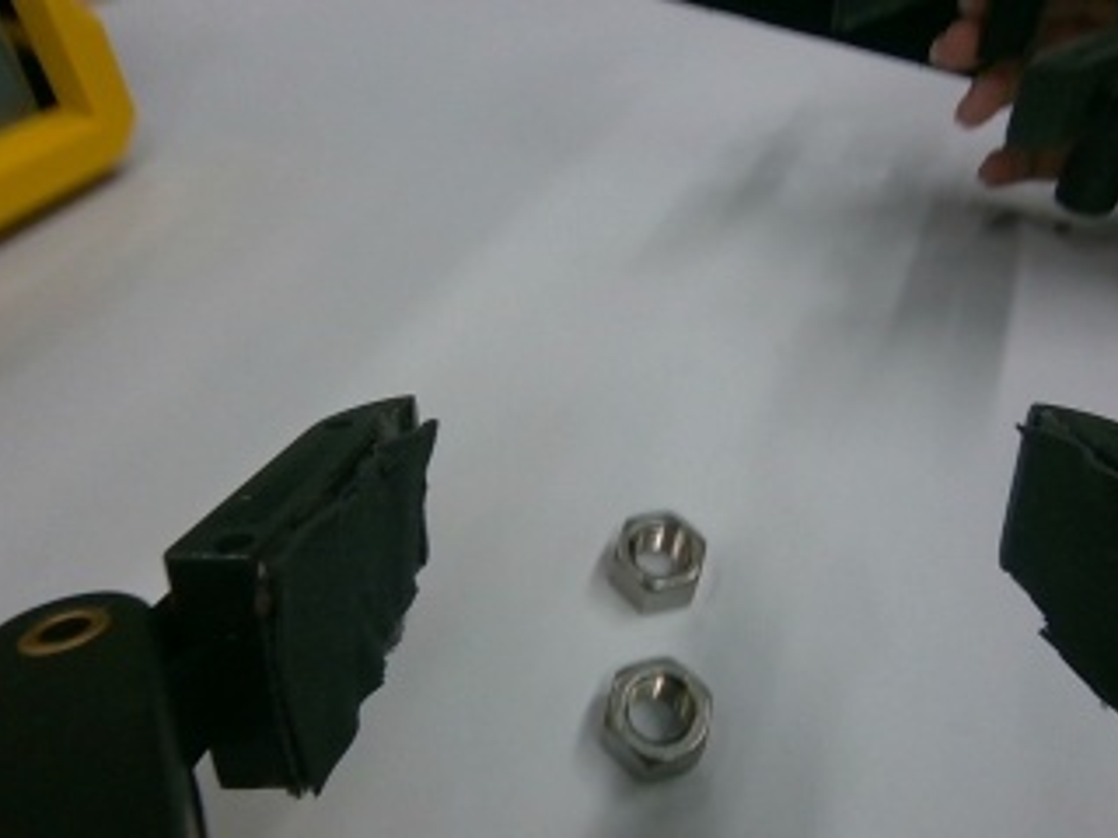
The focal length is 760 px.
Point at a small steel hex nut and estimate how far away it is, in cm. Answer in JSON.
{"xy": [658, 707], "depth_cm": 16.4}
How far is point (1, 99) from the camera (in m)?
0.229
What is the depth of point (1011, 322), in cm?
27.8
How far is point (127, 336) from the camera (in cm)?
21.8
